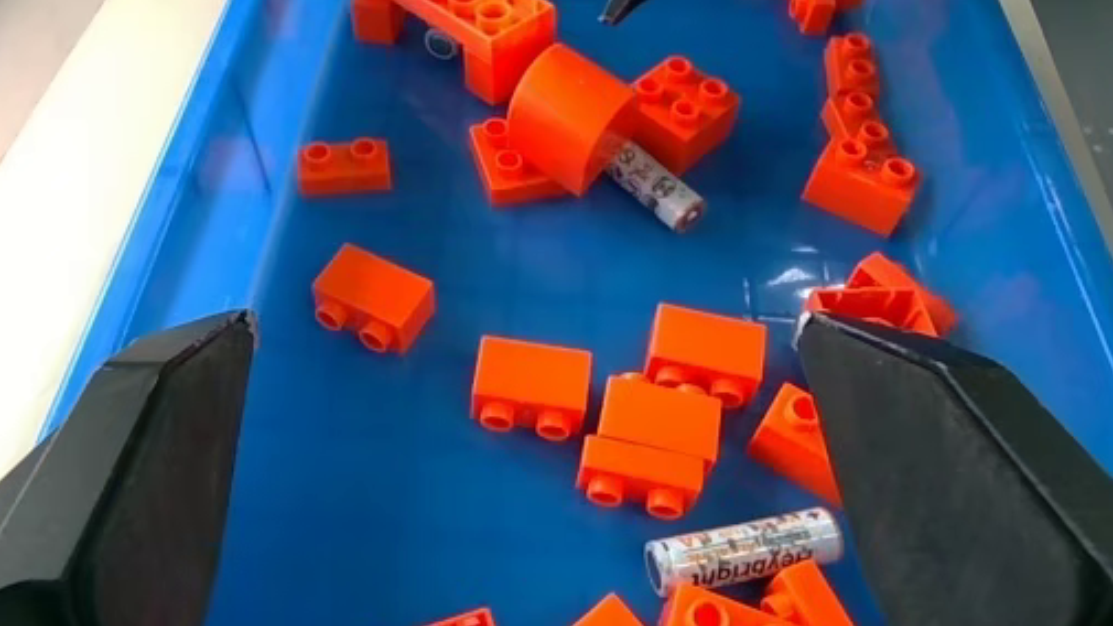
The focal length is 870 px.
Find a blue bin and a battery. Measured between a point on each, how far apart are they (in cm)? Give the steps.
Blue bin: at (384, 516), depth ≈ 21.4 cm
Battery: at (752, 549), depth ≈ 19.8 cm
Difference across the image ≈ 8.6 cm
Depth difference = 21.4 − 19.8 = 1.6 cm
Straight-line distance = √(difference across the image² + depth difference²) = √(8.6² + 1.6²) = 8.7 cm
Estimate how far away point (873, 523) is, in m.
0.086
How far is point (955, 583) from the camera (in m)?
0.073
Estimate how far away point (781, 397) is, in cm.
21.6
